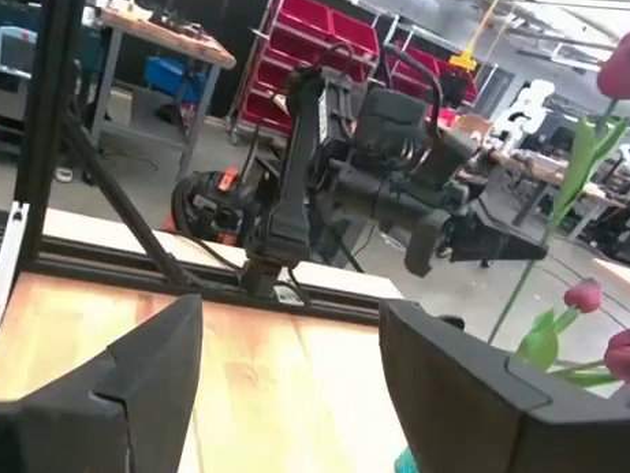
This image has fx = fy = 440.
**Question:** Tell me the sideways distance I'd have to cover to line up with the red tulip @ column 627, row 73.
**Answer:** The lateral offset of the red tulip @ column 627, row 73 from the gripper fingertips is 25.9 cm to the right.

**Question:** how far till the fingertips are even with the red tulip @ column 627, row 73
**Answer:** For the fingertips to be even with the red tulip @ column 627, row 73, the arm must advance 23.9 cm.

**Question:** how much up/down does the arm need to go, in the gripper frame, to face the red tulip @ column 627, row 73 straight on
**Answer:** Looking through the wrist camera, the vertical separation between the gripper's forward line and the red tulip @ column 627, row 73 is 5.3 cm up.

